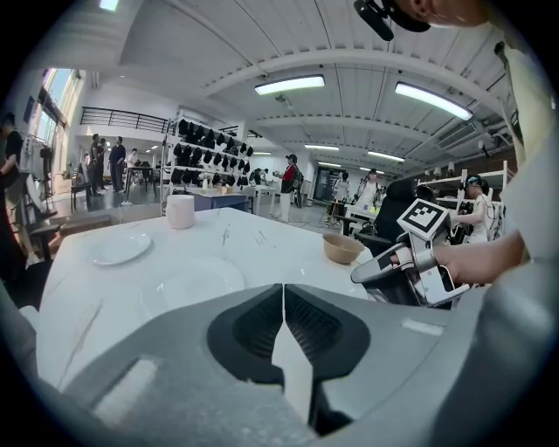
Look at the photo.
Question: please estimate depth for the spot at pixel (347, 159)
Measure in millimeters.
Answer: 4676 mm

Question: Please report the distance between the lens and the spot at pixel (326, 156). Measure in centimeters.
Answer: 496.2 cm

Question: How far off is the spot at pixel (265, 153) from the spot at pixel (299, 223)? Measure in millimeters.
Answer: 3791 mm

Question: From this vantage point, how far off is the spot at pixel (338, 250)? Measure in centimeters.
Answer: 29.0 cm

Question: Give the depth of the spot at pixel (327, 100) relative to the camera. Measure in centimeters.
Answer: 212.0 cm

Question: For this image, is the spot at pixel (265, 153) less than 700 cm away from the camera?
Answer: Yes

